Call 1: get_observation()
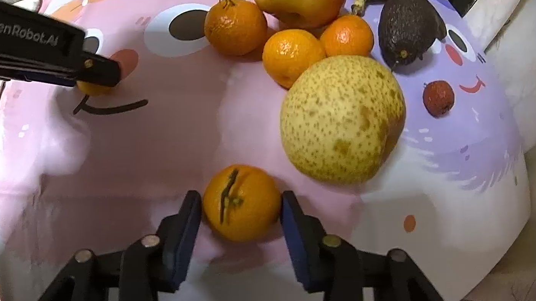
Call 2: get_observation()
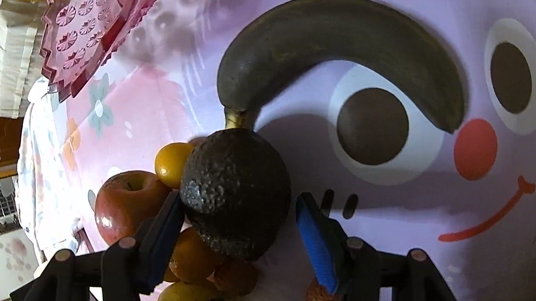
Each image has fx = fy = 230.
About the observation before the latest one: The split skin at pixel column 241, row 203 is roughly 38 millimetres across.
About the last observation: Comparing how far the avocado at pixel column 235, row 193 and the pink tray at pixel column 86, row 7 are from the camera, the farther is the pink tray.
